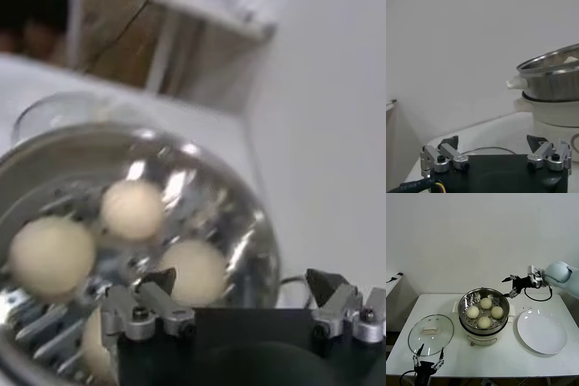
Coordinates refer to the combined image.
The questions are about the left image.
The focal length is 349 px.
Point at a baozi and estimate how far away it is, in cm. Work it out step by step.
Pixel: (53, 255)
Opposite edges: (21, 229), (82, 280)
Apparent size = √((82 − 21)² + (280 − 229)²) = 80 px
True size ≈ 7.5 cm
Depth = focal length × true size / apparent size = 349 × 7.5 / 80 = 32.7 cm
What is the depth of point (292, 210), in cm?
68.4
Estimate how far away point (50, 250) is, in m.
0.319
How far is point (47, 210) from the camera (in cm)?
39.4
